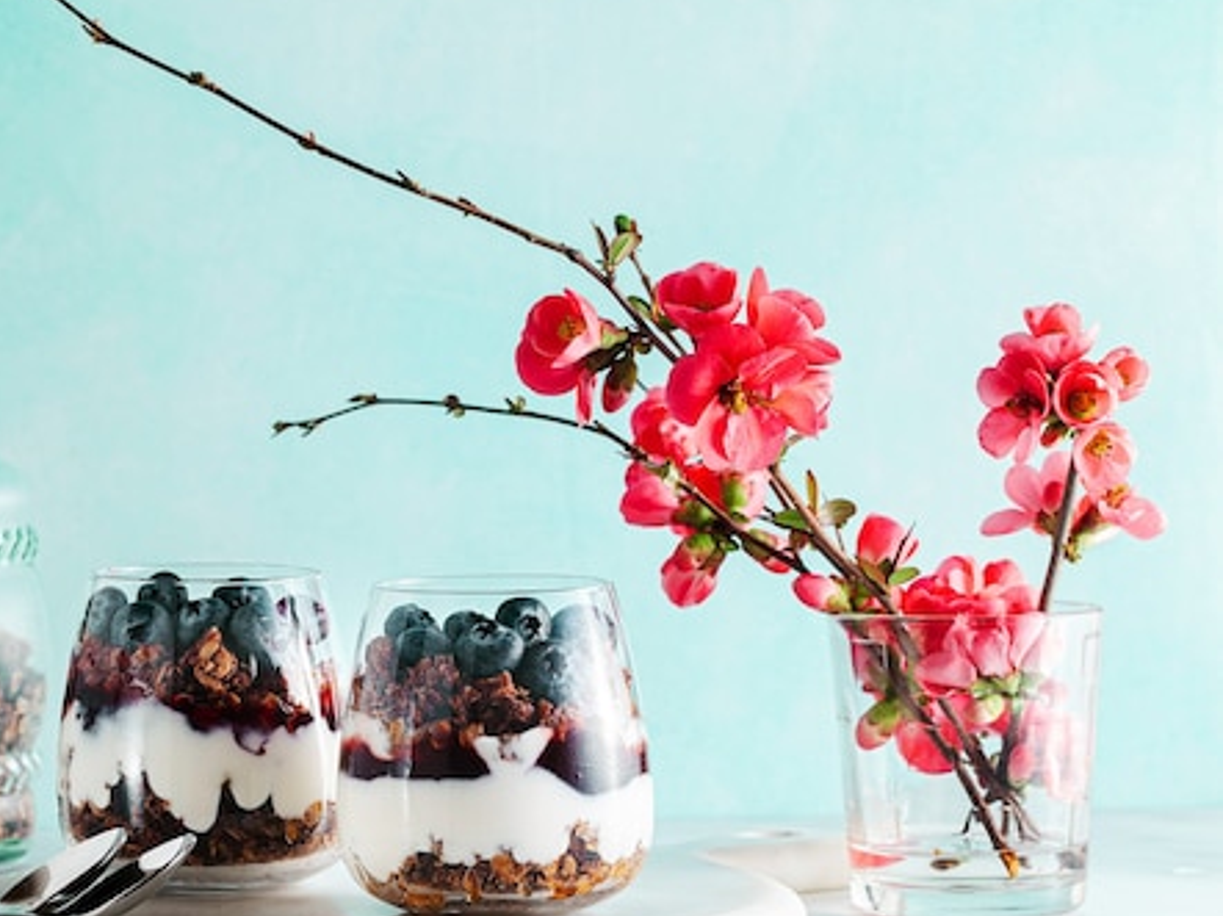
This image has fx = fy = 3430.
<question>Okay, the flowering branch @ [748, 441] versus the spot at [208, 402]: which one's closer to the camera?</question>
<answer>the flowering branch @ [748, 441]</answer>
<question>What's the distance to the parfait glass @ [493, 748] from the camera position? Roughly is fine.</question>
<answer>roughly 986 millimeters</answer>
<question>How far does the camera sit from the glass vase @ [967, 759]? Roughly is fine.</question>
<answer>roughly 1066 millimeters</answer>
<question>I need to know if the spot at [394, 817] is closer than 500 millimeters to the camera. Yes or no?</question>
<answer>no</answer>
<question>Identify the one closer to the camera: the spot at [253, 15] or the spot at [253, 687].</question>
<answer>the spot at [253, 687]</answer>
